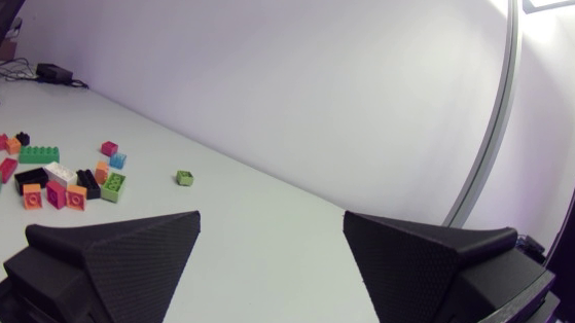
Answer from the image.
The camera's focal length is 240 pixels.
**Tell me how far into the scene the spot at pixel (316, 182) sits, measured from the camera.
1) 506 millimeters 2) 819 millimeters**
2

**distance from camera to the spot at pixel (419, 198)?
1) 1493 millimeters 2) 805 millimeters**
2

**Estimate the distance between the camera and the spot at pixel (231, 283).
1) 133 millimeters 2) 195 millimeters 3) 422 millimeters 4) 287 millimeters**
4

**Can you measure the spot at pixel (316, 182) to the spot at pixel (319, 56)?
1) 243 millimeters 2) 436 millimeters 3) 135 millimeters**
2

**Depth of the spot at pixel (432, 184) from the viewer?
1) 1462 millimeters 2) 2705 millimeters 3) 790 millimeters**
3

